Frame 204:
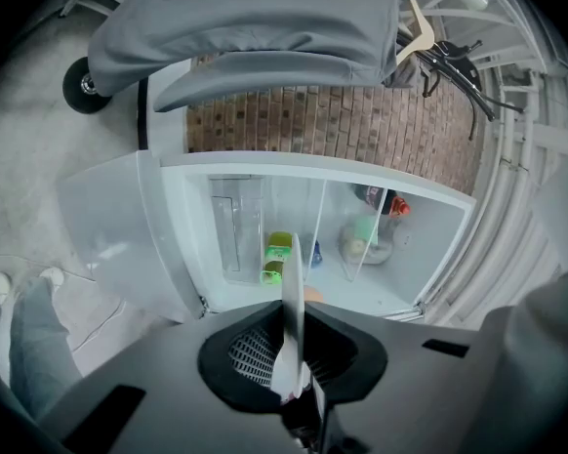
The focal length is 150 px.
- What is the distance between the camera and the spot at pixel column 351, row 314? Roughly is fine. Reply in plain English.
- About 73 mm.
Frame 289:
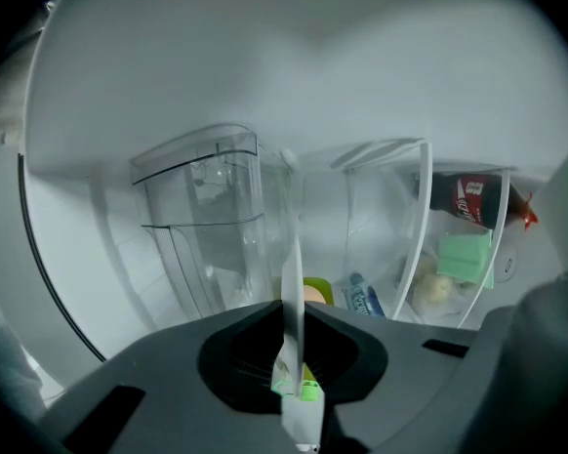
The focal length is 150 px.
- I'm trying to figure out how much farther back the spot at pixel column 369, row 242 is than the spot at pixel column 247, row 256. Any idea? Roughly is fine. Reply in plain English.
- Approximately 283 mm.
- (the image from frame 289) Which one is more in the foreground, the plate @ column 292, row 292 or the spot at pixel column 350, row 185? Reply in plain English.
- The plate @ column 292, row 292 is closest.
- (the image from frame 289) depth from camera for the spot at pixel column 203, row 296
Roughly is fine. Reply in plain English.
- About 146 mm.
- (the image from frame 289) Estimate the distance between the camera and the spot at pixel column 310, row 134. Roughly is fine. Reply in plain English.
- It's roughly 122 mm from the lens.
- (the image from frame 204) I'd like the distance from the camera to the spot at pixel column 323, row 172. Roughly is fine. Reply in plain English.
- 240 mm, roughly.
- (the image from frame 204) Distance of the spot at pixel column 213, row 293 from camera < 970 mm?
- Yes
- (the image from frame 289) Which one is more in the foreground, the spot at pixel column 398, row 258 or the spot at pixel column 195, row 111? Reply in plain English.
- Should be the spot at pixel column 195, row 111.
